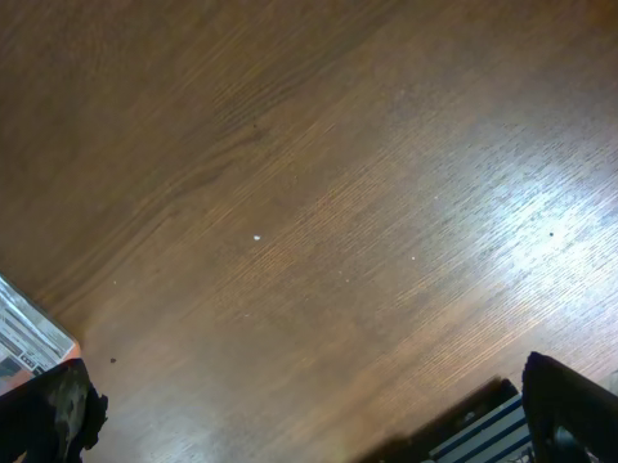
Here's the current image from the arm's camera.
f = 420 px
For this image, determine the depth of the spot at (x=498, y=299).
about 37.8cm

What is the distance between the camera and the spot at (x=157, y=19)?
about 30.0cm

What's the depth to the spot at (x=581, y=353)?
about 39.8cm

Ranking the spot at (x=482, y=76) and the spot at (x=398, y=309) by distance from the camera, which comes out farther?
the spot at (x=398, y=309)

